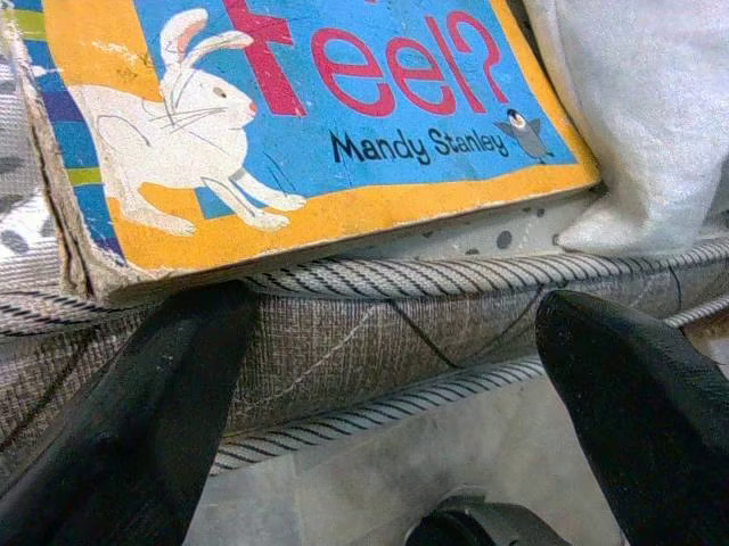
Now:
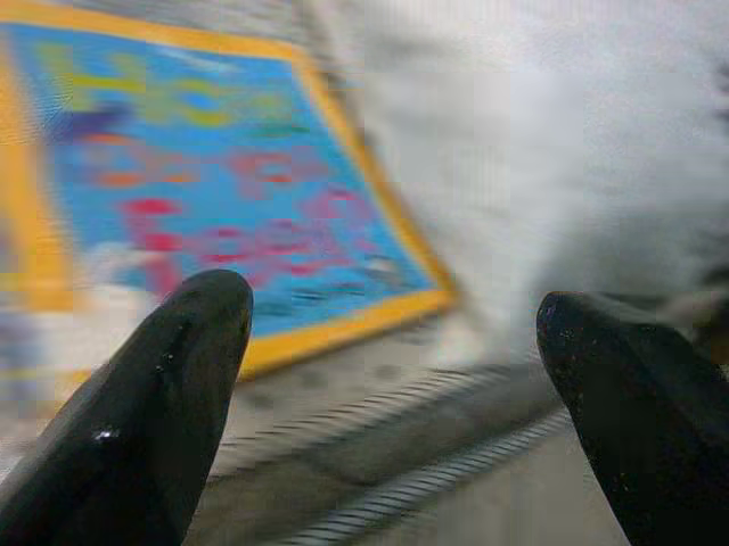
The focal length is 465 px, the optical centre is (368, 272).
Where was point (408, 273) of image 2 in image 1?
[547, 139]
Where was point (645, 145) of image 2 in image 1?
out of view
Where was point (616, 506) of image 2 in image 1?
on the gripper
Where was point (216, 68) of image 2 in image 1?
out of view
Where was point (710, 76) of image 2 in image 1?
out of view
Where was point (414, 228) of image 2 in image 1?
[551, 83]
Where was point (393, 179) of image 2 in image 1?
[526, 17]
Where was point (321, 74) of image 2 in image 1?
out of view
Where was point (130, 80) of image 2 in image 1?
out of view
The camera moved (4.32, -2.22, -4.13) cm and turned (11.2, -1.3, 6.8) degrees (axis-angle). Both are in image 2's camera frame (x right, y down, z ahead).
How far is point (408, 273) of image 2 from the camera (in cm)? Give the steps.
Same point in image 1: (547, 139)
Lens distortion: small
Without the rotation = (547, 139) rotated by (-11.2, 1.3, -6.8) degrees = (541, 212)
Parallax in x = 541 - 408 = 133 px
Pixels from centre = 541 - 368 = 173 px
Depth = (focal length * move right - pixels from centre * move ahead) / parallax = (465 * 4.32 - 173 * (-4.13)) / 133 = (2008.8 - (-714.49)) / 133 = 2723.29 / 133 = 20.5 cm
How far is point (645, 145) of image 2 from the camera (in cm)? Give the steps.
Same point in image 1: out of view, so can't triangulate
Depth: about 17.0 cm
